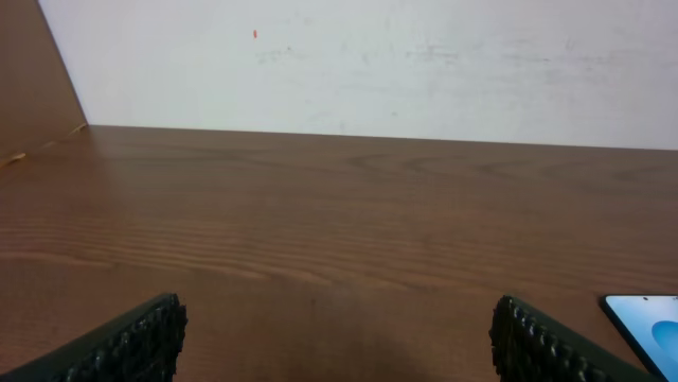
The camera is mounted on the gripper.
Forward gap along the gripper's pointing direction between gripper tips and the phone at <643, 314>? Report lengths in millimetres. 139 mm
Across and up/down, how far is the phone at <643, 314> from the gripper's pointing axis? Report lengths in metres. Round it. 0.25 m to the right; 0.14 m down
